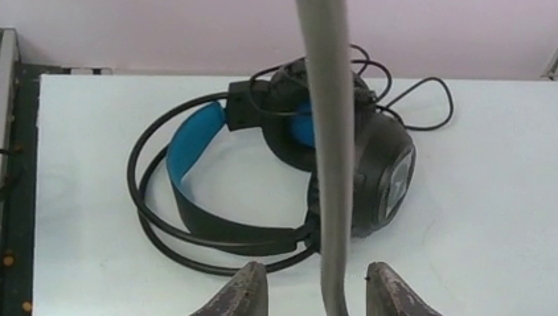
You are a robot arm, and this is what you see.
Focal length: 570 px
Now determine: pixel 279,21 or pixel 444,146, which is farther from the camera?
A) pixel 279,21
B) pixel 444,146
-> A) pixel 279,21
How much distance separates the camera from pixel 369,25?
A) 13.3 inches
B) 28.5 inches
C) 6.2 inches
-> B) 28.5 inches
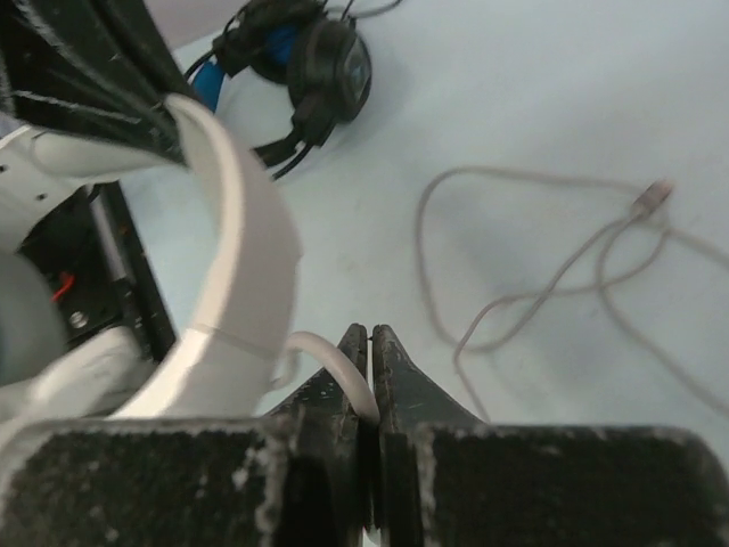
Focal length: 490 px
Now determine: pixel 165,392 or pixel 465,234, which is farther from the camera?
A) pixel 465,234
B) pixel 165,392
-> A) pixel 465,234
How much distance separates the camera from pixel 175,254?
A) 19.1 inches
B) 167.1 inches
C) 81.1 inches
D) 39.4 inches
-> A) 19.1 inches
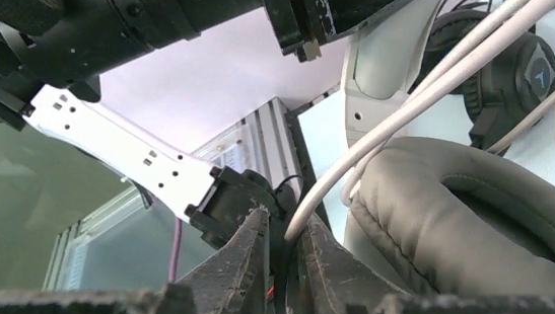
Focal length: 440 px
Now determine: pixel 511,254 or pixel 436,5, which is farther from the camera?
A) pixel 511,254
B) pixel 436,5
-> B) pixel 436,5
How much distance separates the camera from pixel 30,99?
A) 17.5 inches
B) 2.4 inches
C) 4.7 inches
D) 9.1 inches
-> A) 17.5 inches
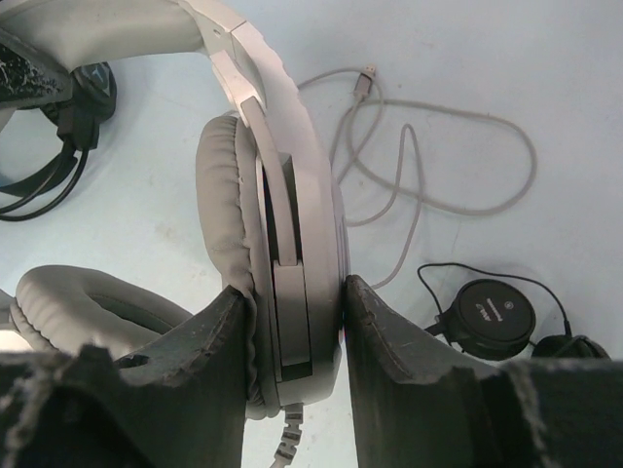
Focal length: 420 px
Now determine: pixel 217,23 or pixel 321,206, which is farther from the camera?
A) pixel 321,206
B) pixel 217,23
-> B) pixel 217,23
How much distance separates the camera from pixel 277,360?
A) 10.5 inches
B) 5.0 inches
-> B) 5.0 inches
